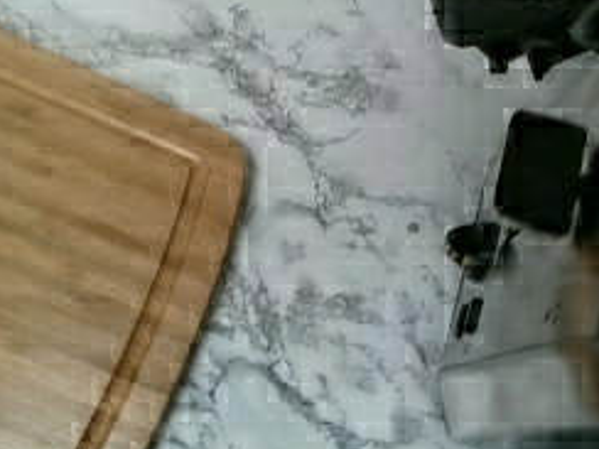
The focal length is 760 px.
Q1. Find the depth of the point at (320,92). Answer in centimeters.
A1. 40.7 centimetres

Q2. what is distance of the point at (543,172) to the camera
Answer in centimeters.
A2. 23.7 centimetres

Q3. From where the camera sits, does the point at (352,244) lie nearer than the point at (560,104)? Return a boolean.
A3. false

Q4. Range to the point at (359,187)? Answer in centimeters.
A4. 39.6 centimetres

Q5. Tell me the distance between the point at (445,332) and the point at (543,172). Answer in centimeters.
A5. 16.1 centimetres

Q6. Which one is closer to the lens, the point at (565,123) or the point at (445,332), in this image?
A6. the point at (565,123)

